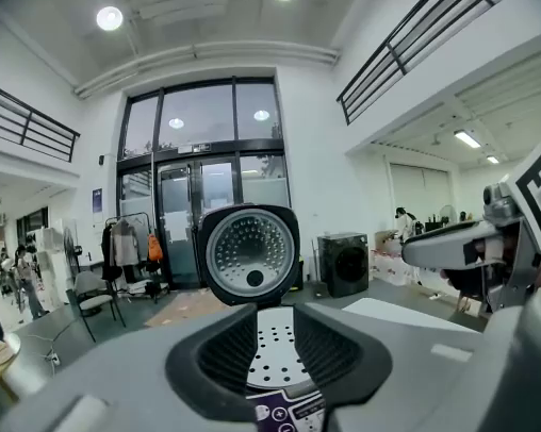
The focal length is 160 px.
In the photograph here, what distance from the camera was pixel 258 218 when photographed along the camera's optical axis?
39.4 centimetres

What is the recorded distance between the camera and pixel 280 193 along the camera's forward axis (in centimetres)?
301.0

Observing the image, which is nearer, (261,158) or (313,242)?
(313,242)

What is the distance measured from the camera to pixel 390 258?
2182 mm

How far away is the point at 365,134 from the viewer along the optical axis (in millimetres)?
2243

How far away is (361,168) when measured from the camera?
2915mm

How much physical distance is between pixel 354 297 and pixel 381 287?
1.803 ft

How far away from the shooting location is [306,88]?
2.855 metres

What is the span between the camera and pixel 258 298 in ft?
1.267

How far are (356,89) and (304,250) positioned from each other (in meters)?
3.111

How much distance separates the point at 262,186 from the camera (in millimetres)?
2976

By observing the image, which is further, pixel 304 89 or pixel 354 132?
pixel 304 89

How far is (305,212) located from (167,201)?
252.0 centimetres

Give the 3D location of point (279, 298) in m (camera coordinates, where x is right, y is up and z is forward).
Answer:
(0.024, -0.223, 0.401)

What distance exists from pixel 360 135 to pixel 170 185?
11.368 feet

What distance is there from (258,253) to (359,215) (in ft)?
9.931

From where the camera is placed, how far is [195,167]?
2785mm

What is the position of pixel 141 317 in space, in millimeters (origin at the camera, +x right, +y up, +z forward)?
(-1796, -1368, 1609)

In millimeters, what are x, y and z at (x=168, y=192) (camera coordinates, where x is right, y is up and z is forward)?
(-1890, 466, 2714)

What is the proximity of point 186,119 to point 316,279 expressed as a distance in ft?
12.450

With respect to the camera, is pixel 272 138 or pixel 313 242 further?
pixel 272 138
